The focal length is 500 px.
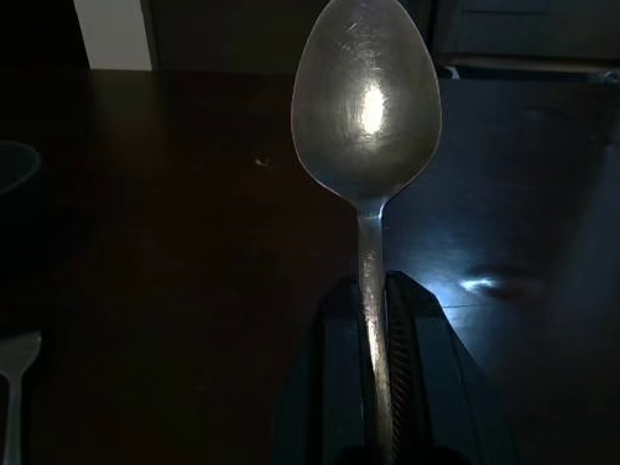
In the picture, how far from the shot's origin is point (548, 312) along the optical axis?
28.3 cm

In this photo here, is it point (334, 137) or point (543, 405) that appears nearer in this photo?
point (334, 137)

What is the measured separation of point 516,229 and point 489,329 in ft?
0.369

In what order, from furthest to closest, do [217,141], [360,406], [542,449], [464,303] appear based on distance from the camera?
1. [217,141]
2. [464,303]
3. [542,449]
4. [360,406]

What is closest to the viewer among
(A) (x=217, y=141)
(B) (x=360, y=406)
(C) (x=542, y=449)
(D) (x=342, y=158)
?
(B) (x=360, y=406)

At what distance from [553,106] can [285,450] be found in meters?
0.602

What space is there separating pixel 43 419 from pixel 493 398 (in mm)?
214

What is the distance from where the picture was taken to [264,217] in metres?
0.371

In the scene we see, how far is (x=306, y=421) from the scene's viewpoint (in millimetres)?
72

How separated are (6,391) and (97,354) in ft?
0.134

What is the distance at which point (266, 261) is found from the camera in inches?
12.74

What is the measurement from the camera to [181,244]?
0.339 m

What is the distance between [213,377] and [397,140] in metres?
0.168

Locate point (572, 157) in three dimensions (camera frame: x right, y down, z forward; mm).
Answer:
(242, -69, 458)

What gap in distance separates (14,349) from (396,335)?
0.233m

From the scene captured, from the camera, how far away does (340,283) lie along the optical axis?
10.4 cm

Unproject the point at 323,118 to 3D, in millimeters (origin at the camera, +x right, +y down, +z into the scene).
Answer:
(3, -29, 125)

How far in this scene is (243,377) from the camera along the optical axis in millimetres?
243

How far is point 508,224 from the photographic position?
0.361 meters

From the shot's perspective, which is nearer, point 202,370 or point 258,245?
point 202,370

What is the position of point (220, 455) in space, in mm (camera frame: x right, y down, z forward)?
(-37, 92, 209)

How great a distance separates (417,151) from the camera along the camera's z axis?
0.402 ft

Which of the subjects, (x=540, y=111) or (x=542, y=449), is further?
(x=540, y=111)
